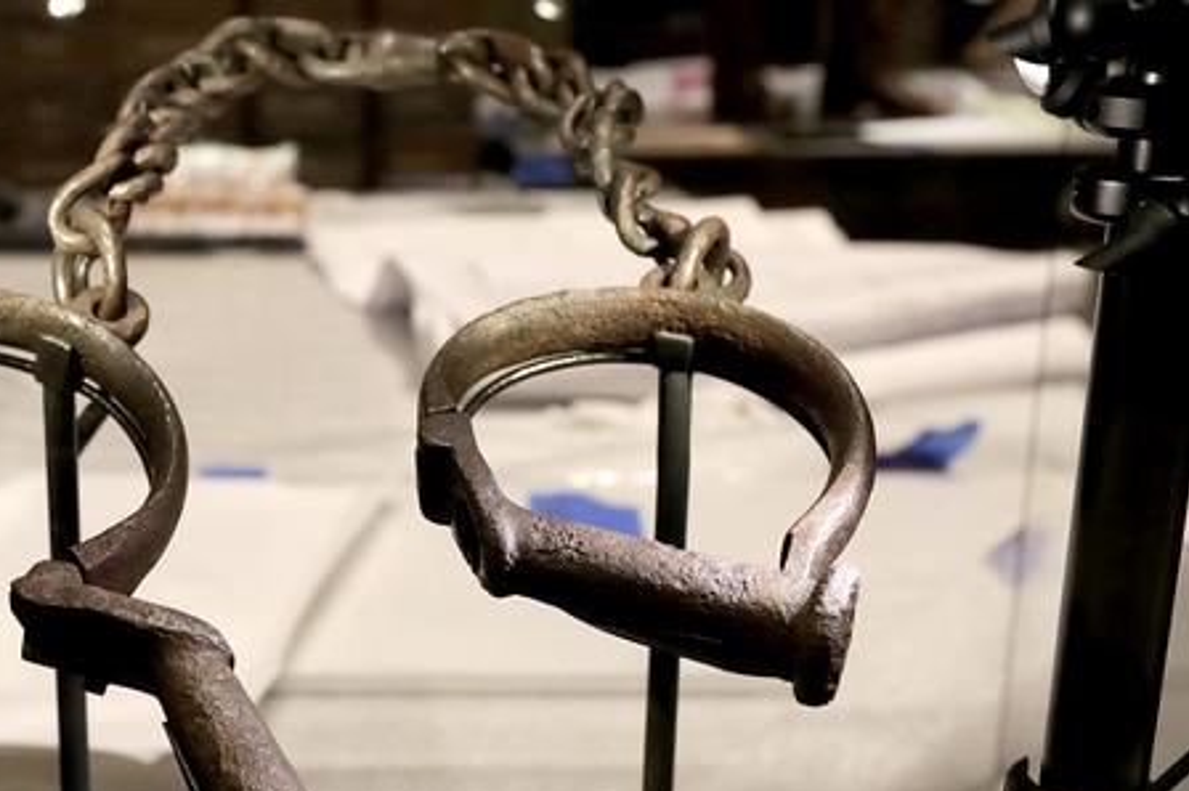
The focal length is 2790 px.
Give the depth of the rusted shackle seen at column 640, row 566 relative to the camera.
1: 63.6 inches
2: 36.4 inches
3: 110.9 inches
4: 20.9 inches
4

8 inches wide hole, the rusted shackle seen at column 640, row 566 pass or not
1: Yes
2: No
1

